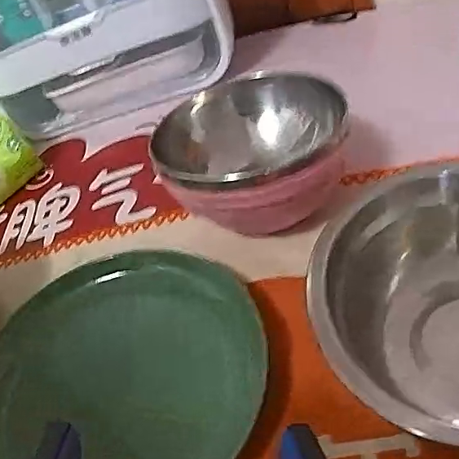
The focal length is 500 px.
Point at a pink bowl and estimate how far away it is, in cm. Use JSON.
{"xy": [279, 205], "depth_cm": 25.5}
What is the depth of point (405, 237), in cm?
22.7
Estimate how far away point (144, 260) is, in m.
0.300
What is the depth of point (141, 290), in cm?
29.4
